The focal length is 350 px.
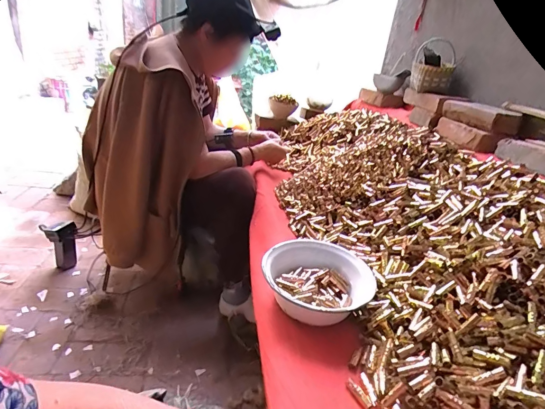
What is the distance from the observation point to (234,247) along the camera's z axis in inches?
48.75

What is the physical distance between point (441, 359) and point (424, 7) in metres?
1.34

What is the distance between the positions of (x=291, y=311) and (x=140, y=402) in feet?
0.93

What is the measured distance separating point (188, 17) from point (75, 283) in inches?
37.73

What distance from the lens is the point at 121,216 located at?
1.16 meters

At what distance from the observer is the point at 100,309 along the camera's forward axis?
1.13 metres

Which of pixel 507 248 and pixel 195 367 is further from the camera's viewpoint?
pixel 195 367

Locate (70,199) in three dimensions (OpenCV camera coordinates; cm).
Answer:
(-97.4, -2.2, 168.1)

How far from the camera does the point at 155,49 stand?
1.00 m

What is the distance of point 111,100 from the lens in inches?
41.29

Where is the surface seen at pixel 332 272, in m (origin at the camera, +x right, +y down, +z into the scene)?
(0.105, 0.119, 0.608)

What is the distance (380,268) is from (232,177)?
21.78 inches

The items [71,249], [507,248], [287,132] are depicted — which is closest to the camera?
[507,248]

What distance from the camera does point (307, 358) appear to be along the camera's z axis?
483 millimetres

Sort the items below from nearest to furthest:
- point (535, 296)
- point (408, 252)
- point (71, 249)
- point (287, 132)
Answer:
point (535, 296), point (408, 252), point (71, 249), point (287, 132)

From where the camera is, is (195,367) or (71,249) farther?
(71,249)

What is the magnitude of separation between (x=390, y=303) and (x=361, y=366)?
116 mm

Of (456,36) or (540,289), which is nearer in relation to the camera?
(540,289)

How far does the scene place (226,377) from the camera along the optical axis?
98.0 centimetres

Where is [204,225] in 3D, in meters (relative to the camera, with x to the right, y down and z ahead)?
(-0.226, 0.070, 1.162)

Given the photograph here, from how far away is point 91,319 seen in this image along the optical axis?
109.7 cm

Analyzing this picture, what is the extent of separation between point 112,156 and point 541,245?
3.521 ft

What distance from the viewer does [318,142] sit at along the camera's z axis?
1.34m
